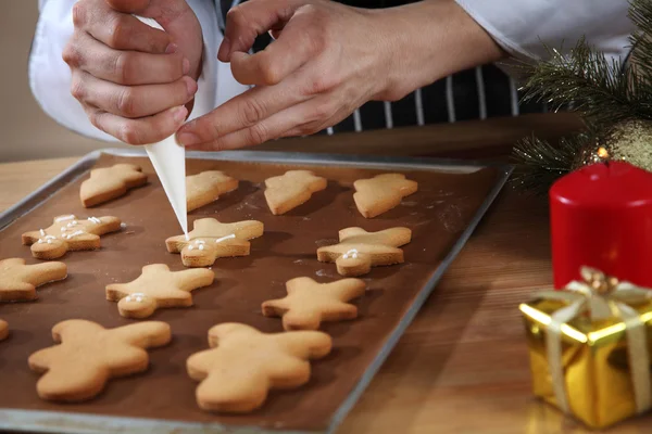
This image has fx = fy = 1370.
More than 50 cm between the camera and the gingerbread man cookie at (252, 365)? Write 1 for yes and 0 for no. 1
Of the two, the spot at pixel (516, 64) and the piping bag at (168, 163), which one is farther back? The spot at pixel (516, 64)
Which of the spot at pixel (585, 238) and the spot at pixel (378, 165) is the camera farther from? The spot at pixel (378, 165)
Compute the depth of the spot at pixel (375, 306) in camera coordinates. Approx. 91.4 cm
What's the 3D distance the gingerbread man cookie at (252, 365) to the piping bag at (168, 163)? Approx. 25.3 cm
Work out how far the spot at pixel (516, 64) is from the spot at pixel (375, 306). Approx. 36.9 cm
